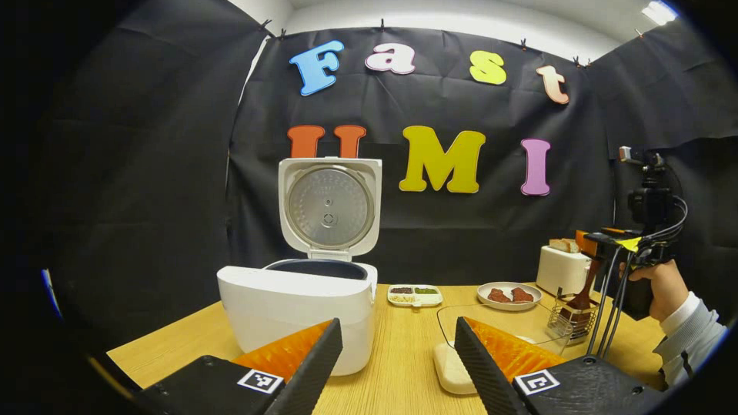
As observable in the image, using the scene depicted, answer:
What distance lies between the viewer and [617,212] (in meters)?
0.64

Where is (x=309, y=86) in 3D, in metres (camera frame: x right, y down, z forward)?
(-0.270, -0.575, 0.907)

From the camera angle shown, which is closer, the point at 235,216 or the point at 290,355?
the point at 290,355

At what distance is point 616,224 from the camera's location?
2.100 feet

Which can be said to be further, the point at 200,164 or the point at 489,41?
the point at 489,41

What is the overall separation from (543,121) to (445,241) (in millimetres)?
736

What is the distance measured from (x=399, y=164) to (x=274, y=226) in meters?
0.55

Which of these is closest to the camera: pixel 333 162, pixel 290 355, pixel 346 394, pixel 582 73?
pixel 290 355

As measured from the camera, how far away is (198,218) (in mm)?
744

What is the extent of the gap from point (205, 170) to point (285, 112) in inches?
16.28

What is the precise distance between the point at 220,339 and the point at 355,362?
0.890 feet

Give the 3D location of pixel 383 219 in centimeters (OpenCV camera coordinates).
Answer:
(5.3, 5.1, 89.4)

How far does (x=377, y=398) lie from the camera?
0.23 metres

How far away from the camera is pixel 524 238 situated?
816mm

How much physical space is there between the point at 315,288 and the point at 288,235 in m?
0.28

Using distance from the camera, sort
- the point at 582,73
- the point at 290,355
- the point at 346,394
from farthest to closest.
the point at 582,73 → the point at 346,394 → the point at 290,355

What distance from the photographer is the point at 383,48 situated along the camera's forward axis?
882 millimetres

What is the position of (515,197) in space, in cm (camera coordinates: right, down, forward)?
(56.1, -4.9, 82.9)

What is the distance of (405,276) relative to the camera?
35.10 inches

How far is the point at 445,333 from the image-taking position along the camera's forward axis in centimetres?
41.6

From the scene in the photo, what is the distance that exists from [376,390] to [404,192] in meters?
0.74

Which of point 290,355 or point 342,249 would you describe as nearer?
point 290,355

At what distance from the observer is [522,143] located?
0.81 meters
